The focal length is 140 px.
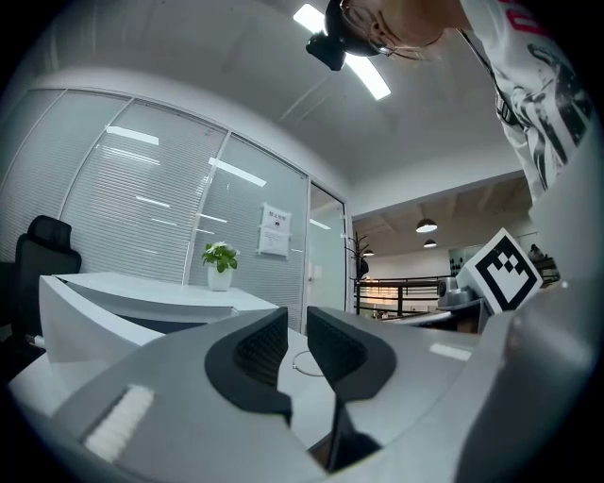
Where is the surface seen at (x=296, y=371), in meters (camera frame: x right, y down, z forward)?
(-0.006, 0.431, 0.364)

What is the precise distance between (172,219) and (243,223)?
0.553m

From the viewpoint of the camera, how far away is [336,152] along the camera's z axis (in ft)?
8.225

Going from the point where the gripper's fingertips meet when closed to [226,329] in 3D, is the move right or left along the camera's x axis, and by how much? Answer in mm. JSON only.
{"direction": "left", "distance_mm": 50}

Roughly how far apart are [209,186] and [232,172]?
259 mm

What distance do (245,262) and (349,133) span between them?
9.205ft

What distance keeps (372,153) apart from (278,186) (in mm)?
2172

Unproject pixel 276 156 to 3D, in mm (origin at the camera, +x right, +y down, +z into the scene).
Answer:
(-259, -955, 1490)

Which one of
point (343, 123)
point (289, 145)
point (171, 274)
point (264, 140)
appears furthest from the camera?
point (343, 123)

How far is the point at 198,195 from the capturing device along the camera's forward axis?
0.929 m

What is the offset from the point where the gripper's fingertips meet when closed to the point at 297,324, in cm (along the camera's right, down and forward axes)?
(-1.8, 83.9, 125.2)

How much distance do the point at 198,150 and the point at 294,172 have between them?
1.091 m

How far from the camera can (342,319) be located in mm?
83

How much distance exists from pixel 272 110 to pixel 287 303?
2.470 metres

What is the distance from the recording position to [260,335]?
7.5 centimetres

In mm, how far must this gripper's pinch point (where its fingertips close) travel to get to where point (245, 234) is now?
1145

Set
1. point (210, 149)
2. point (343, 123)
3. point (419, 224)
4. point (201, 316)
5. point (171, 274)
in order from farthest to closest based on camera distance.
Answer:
point (419, 224)
point (343, 123)
point (210, 149)
point (171, 274)
point (201, 316)

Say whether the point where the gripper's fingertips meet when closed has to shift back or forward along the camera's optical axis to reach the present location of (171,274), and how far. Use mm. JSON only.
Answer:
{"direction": "forward", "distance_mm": 631}

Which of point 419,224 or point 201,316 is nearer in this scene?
point 201,316

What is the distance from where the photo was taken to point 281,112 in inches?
66.49

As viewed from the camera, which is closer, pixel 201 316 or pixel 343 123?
pixel 201 316

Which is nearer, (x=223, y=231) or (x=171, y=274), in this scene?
(x=171, y=274)

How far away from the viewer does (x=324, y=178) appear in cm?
209.0

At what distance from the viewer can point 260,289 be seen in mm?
1164

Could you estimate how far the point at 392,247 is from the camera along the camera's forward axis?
148.79 inches

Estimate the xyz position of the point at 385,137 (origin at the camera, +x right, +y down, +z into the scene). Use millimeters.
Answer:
(1647, -1937, 2112)

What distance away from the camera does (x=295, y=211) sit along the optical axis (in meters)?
1.583
